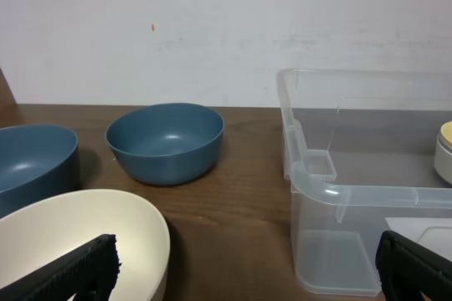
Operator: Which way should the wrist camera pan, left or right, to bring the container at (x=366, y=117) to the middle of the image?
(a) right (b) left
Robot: a
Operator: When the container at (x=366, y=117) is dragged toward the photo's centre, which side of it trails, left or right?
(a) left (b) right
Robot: b
